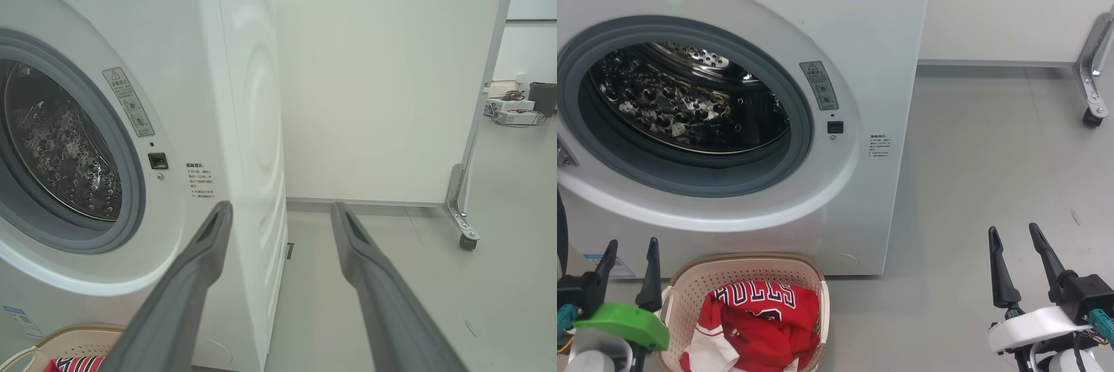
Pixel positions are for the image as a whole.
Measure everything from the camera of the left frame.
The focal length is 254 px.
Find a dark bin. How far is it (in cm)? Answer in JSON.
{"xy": [545, 97], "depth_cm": 208.4}
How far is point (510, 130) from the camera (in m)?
1.875
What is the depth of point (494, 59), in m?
0.661
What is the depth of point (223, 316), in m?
0.408
